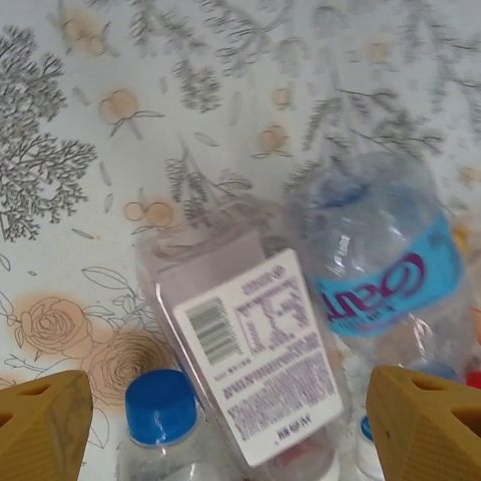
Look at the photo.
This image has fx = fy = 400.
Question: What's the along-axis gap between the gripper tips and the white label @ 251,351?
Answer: About 0.057m

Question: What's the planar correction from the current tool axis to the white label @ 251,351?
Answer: Right by 0.010m, then down by 0.038m

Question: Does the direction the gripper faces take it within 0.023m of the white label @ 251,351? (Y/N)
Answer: N

